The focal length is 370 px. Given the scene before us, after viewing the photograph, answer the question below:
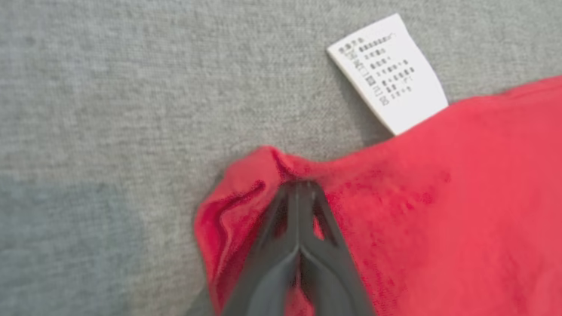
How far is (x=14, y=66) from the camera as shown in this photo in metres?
0.069

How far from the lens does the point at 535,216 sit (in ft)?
0.433

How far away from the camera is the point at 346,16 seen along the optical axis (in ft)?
0.351

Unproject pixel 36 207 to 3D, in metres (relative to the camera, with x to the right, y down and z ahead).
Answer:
(-0.045, 0.009, 0.068)

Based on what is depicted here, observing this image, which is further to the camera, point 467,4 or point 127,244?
point 467,4

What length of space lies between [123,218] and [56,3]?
0.148ft

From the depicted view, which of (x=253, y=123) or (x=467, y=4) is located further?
(x=467, y=4)

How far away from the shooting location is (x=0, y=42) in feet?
0.226

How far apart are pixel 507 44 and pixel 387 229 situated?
96 mm

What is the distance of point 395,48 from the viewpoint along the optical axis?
10.8cm

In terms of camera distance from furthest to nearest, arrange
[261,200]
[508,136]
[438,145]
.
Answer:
1. [508,136]
2. [438,145]
3. [261,200]

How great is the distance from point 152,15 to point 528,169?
0.138 meters

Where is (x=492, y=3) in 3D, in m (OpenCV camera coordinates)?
(0.082, -0.060, 0.142)

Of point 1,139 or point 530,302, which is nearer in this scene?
point 1,139

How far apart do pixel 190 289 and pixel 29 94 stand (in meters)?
0.050

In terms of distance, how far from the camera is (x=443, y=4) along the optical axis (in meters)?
0.128

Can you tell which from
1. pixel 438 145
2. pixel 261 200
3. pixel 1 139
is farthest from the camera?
pixel 438 145

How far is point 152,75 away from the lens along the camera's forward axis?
3.17 inches

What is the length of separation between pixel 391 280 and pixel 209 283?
0.171 feet

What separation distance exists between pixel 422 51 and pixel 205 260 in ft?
0.306

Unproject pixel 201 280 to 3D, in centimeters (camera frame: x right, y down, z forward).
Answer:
(-1.7, 2.7, 7.9)

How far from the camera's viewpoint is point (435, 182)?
111 mm

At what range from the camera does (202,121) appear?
0.084m
